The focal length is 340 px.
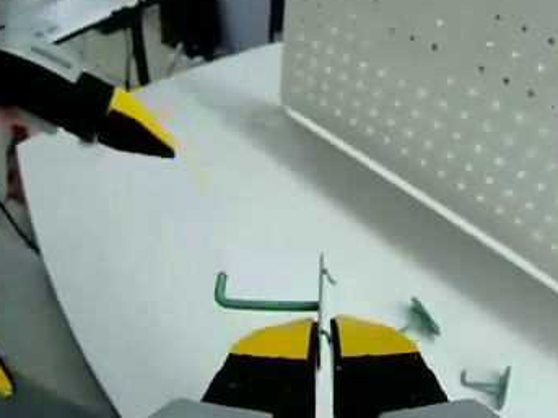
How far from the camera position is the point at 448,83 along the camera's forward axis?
285 mm

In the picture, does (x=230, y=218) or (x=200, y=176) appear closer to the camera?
(x=230, y=218)

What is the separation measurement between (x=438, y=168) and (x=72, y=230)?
0.416 metres

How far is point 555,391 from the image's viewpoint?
0.213 m

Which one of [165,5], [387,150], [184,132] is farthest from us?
[165,5]

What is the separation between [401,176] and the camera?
0.397 meters

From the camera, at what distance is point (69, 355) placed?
25.7 cm

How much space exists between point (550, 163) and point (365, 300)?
214mm

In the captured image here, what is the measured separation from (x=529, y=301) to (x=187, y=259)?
0.353 metres

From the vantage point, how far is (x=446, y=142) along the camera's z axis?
0.322 metres

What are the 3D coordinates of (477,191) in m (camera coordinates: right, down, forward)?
(0.207, -0.014, 0.319)

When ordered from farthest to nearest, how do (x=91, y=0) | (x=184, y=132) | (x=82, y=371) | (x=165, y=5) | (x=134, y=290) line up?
(x=165, y=5) > (x=91, y=0) > (x=184, y=132) > (x=134, y=290) > (x=82, y=371)

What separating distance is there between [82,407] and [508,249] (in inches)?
17.67

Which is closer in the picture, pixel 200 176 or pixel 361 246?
pixel 361 246

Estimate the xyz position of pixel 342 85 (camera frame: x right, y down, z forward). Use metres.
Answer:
(0.075, -0.149, 0.393)

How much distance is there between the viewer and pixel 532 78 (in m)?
0.216

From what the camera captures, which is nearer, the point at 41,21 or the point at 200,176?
the point at 200,176

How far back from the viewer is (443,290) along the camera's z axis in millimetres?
305

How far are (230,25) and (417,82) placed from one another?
2396 mm

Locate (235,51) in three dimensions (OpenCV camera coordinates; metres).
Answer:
(-0.362, -1.188, 2.430)

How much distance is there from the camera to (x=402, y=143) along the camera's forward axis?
0.368 metres

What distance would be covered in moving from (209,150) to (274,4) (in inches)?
79.88

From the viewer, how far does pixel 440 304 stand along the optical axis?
0.966 feet
